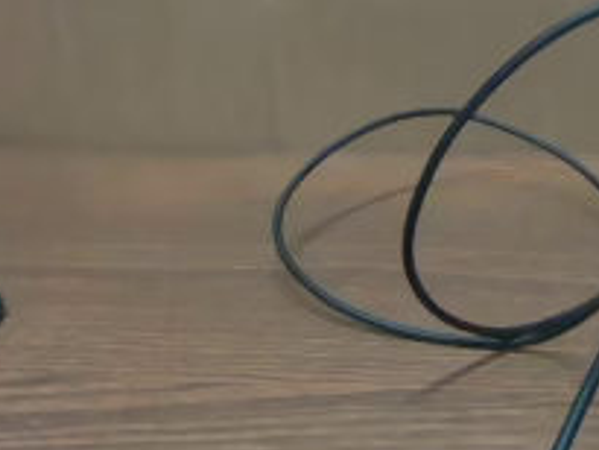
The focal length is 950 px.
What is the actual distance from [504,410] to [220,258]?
0.654 feet

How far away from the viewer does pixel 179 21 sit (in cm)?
64.0

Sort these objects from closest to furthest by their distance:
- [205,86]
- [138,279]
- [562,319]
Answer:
[562,319] → [138,279] → [205,86]

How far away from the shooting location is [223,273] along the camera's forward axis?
20.44 inches

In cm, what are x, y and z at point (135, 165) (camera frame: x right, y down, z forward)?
(-10.5, -4.0, 65.7)

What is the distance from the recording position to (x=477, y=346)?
43.2 centimetres

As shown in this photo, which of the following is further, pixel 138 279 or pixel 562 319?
pixel 138 279

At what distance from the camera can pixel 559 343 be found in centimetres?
42.7

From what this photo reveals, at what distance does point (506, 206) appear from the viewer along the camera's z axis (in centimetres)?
55.2

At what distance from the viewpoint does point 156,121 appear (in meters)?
0.68

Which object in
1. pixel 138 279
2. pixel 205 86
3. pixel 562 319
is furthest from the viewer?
pixel 205 86

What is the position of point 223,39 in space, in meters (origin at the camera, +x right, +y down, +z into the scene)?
(-0.048, -0.123, 0.639)

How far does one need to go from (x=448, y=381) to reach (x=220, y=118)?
313 millimetres

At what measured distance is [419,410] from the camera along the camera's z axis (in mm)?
397

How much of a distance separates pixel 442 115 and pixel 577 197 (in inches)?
4.49

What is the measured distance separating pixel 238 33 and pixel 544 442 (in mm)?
365

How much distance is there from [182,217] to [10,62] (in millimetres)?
196

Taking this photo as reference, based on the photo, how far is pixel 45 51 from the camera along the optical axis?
0.68 metres

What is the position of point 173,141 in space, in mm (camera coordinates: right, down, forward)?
(-84, -59, 685)

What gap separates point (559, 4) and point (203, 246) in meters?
0.26

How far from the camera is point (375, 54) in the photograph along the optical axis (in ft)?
2.02
